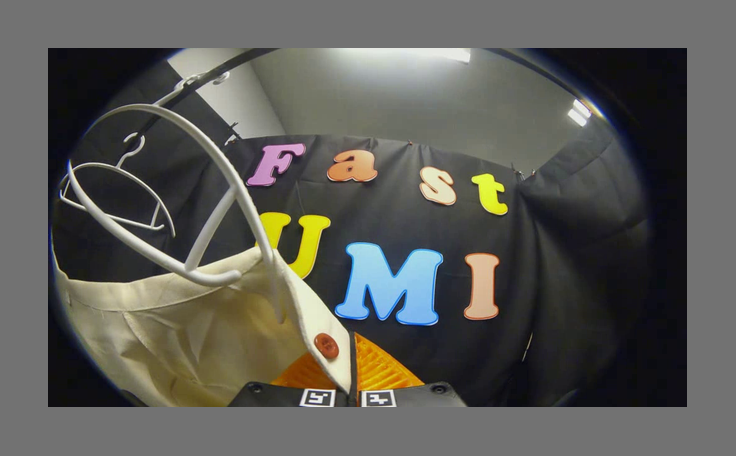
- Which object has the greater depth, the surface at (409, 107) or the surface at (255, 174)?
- the surface at (409, 107)
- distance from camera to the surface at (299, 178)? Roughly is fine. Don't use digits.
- eight hundred sixty-seven millimetres
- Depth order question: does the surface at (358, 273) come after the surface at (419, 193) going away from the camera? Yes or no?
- no
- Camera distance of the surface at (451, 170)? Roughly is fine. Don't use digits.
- nine hundred twelve millimetres
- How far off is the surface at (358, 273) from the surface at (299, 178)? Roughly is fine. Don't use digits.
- five hundred sixty-five millimetres
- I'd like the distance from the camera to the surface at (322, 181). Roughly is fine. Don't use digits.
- eight hundred fifty-six millimetres
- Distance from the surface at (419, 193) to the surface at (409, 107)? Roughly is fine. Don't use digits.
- one thousand seven hundred six millimetres
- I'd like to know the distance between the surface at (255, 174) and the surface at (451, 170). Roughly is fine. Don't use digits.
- nine hundred eighty millimetres
